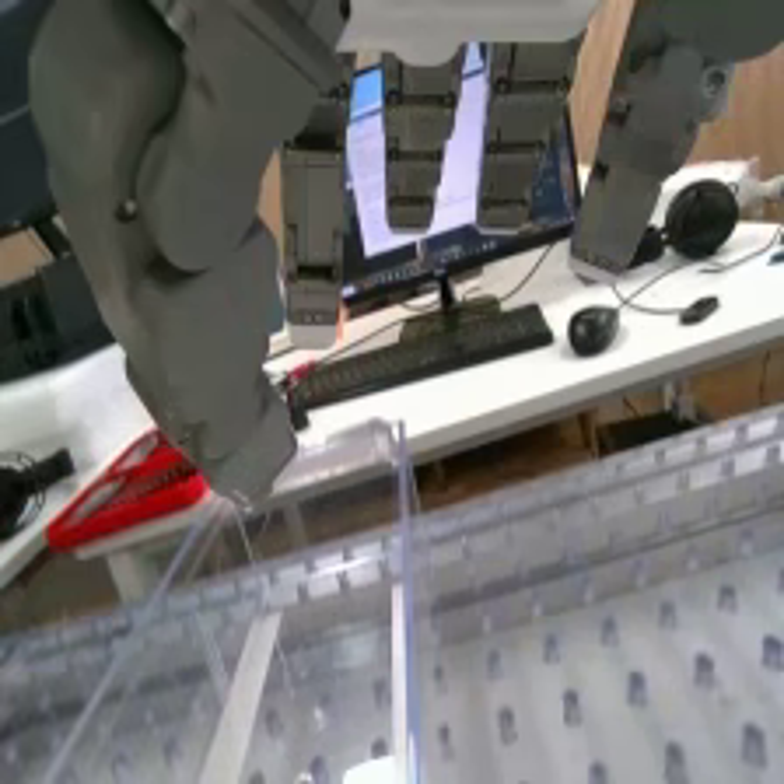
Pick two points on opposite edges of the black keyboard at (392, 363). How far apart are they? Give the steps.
Physical size ≈ 42.4 cm
Edge pixels: (293, 391), (543, 323)
Apparent size = √((543 - 293)² + (391 - 323)²) = 259 px
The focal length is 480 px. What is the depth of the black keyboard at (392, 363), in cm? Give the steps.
Depth = focal length · physical size / apparent size = 480 · 42.4 / 259 = 78.6 cm
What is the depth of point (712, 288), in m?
0.71
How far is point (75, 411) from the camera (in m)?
0.85
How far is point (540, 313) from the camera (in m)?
0.80
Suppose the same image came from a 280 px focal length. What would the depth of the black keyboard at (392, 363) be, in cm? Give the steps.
Depth = focal length · physical size / apparent size = 280 · 42.4 / 259 = 45.8 cm
